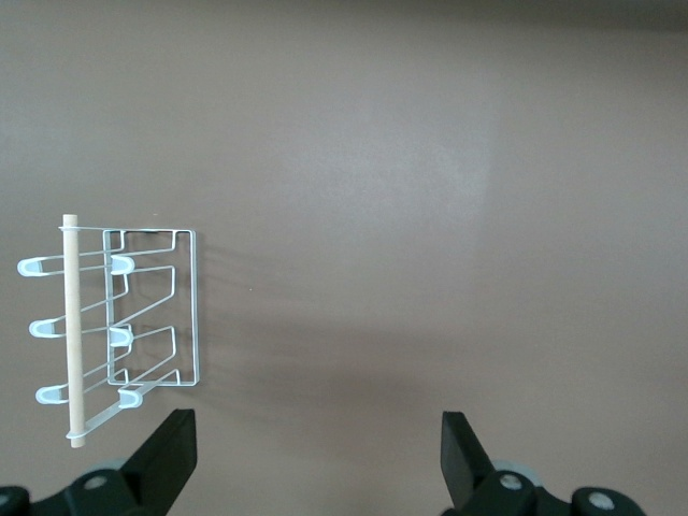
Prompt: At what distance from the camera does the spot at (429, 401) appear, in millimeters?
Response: Roughly 603 millimeters.

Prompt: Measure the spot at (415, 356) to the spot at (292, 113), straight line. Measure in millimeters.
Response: About 384 millimeters apart.

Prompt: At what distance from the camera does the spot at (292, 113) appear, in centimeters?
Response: About 57.7 centimeters from the camera.

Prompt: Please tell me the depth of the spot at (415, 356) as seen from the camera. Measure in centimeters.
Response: It's 59.9 centimeters away.

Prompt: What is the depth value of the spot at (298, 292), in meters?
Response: Roughly 0.599 meters.

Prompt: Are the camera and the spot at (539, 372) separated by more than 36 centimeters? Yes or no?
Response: yes

